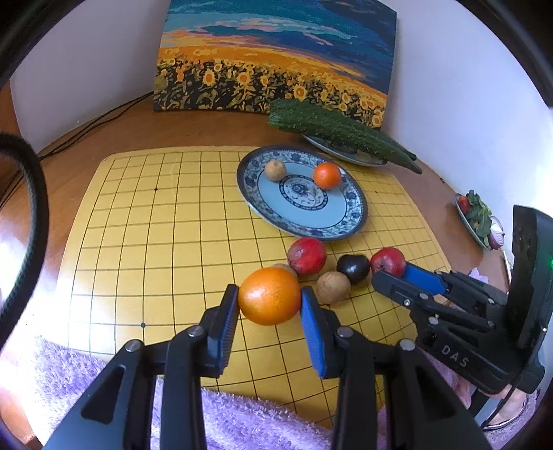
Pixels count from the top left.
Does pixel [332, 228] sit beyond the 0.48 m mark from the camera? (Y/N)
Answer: N
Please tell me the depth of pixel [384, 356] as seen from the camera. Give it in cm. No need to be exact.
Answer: 6 cm
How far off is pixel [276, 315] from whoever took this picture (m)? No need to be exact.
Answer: 0.11 m
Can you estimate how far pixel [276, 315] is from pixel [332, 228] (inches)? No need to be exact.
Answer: 5 in
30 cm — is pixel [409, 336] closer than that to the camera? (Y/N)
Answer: Y
